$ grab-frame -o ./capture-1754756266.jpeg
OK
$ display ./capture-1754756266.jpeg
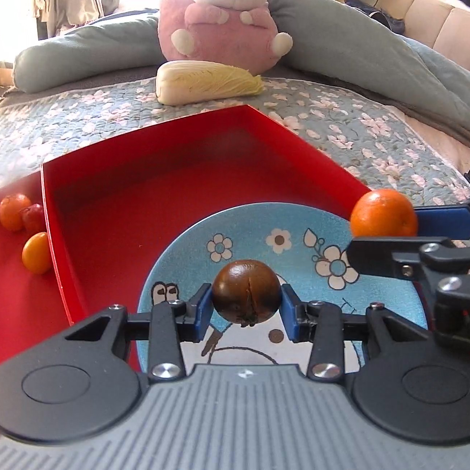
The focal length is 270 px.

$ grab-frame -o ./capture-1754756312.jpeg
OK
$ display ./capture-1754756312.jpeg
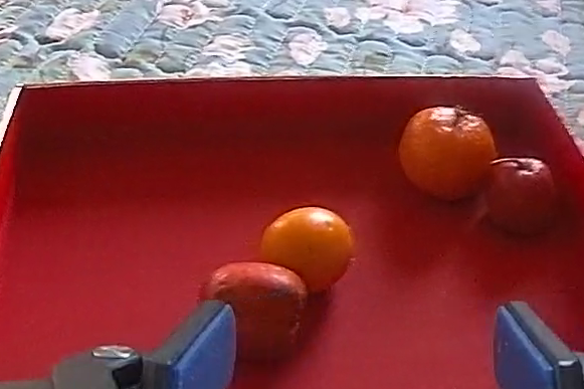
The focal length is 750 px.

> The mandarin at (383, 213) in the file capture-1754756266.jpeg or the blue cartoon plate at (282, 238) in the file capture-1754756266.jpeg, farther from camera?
The blue cartoon plate
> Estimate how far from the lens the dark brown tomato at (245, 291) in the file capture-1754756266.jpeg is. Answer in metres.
About 0.132 m
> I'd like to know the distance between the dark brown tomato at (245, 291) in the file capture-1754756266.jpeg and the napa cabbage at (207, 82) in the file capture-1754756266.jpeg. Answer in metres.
About 0.409 m
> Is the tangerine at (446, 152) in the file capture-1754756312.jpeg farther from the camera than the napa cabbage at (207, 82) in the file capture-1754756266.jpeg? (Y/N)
N
